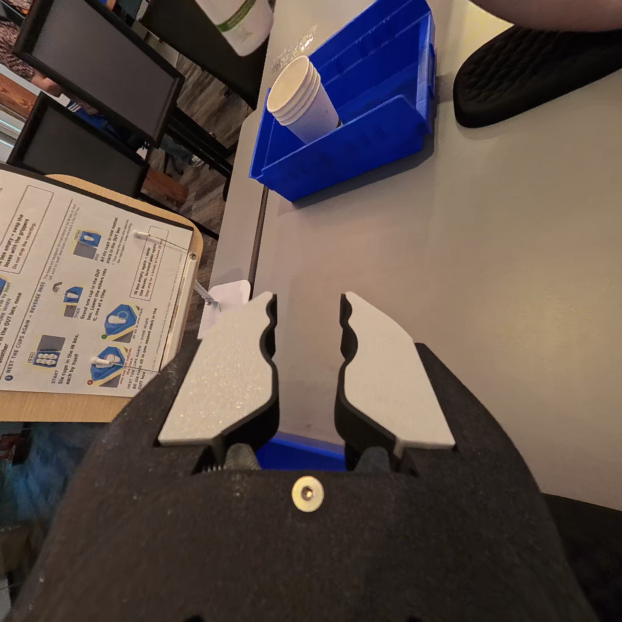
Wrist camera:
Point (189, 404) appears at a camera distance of 70 mm.
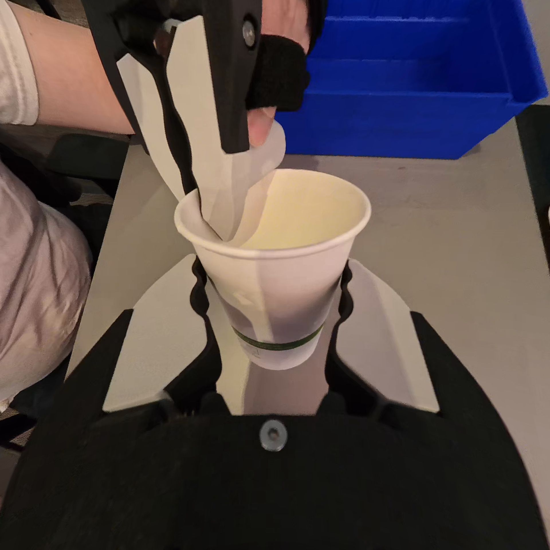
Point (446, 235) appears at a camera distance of 304 mm.
